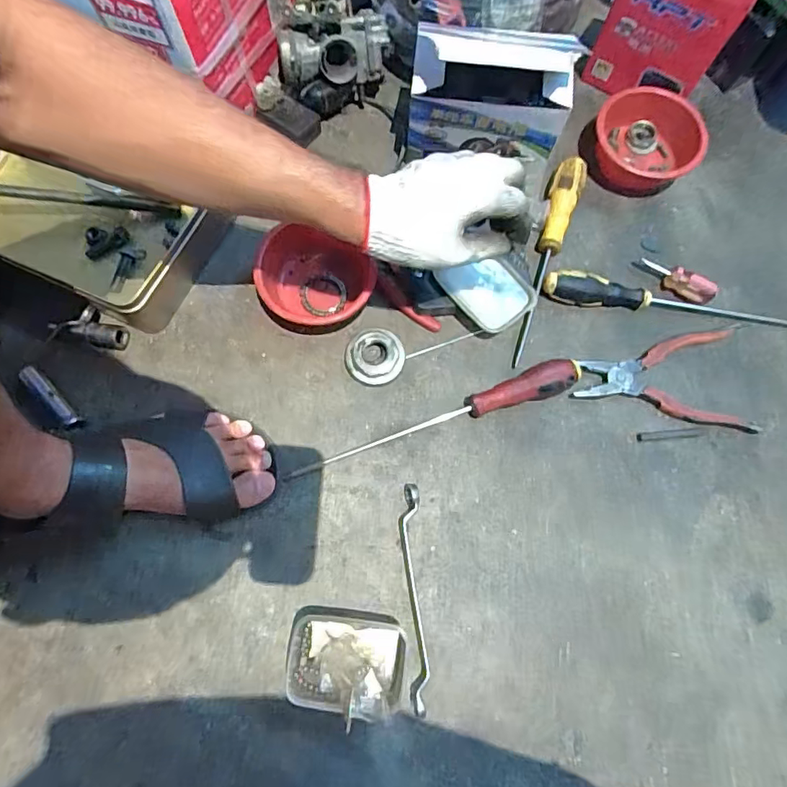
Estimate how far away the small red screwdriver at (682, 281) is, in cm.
53.9
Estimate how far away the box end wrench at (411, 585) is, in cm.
45.5
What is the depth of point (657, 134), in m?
0.54
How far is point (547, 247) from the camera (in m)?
0.52
